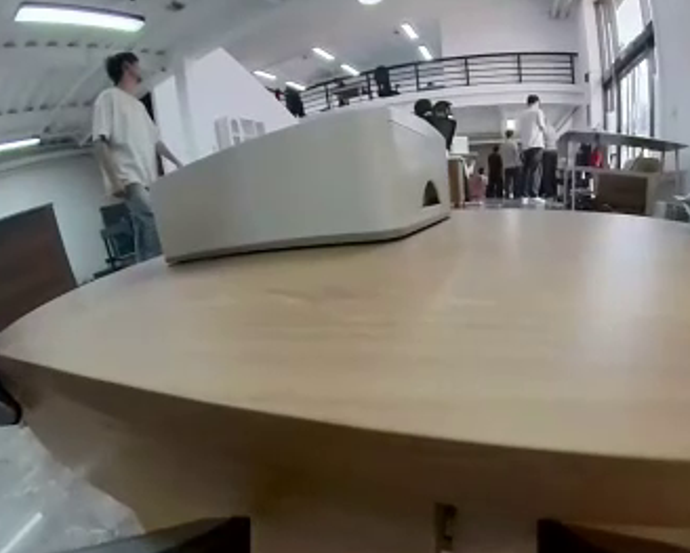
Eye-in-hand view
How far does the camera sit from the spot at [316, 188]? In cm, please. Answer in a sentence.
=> The distance from the camera to the spot at [316, 188] is 21.2 centimeters.
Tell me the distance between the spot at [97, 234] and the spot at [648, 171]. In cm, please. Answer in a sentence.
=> The segment joining the spot at [97, 234] and the spot at [648, 171] has a length of 838.8 centimeters.
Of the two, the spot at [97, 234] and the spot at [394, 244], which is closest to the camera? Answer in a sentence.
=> For the spot at [97, 234] versus the spot at [394, 244], closer to the camera is the spot at [394, 244].
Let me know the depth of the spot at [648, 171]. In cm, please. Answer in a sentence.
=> The camera is separated from the spot at [648, 171] by 272.4 centimeters.
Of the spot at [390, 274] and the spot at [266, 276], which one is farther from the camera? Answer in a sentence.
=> Between the spot at [390, 274] and the spot at [266, 276], the one that lies farther from the camera is the spot at [266, 276].
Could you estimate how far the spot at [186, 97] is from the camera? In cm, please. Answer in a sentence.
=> In camera coordinates, the spot at [186, 97] has a depth of 394.2 centimeters.
